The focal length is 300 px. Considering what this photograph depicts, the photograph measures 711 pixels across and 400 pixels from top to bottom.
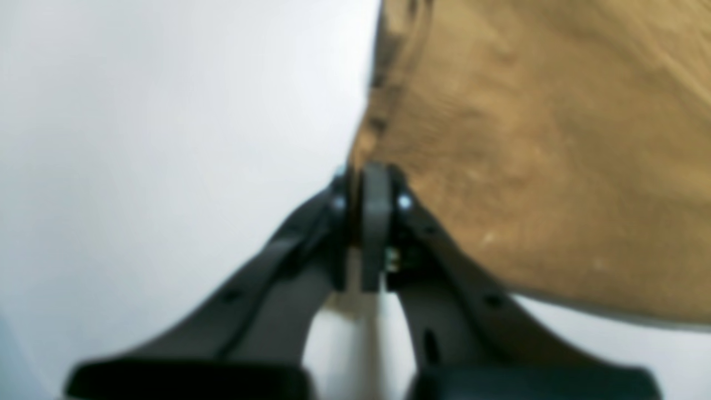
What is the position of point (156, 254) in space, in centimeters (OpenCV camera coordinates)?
(-7.8, 2.0, 11.5)

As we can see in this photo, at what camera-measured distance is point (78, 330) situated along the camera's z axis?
11.5 cm

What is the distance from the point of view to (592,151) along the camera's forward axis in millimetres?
141

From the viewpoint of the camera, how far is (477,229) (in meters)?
0.137

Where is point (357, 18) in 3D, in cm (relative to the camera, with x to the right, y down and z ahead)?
(-0.1, -7.2, 11.7)

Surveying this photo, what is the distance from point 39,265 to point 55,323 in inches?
0.91

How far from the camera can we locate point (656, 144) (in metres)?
0.140

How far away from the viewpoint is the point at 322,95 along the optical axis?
4.64 inches

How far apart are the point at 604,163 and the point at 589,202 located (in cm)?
2.0

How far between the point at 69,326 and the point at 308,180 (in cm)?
10.8

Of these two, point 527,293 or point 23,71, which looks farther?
point 527,293

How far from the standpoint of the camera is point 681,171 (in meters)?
0.140

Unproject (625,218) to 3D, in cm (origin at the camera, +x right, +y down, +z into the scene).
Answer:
(12.5, 0.7, 14.1)

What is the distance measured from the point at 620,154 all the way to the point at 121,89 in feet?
0.694

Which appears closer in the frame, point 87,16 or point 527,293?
point 87,16

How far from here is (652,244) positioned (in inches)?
5.55

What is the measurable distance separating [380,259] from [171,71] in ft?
0.331

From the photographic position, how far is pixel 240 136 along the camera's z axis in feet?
0.374

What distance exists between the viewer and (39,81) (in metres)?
0.104

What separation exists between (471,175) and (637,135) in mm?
84
